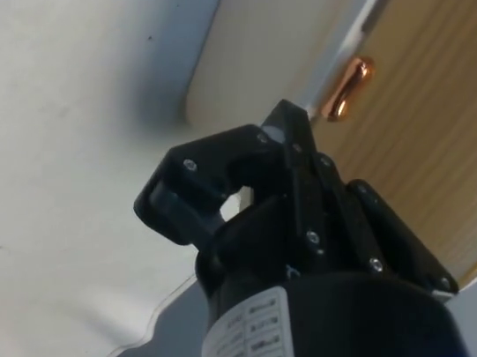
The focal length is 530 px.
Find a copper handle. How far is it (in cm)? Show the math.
Pixel: (349, 85)
Opposite edges: (327, 120), (368, 57)
Size in the image = sqrt((368 - 327)**2 + (120 - 57)**2) = 75 px
Real size ~ 4.5 cm
Depth = focal length * real size / size in the image = 530 * 4.5 / 75 = 31.8 cm
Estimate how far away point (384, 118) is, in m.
0.32
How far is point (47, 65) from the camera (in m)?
0.38
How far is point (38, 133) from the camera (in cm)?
42.3
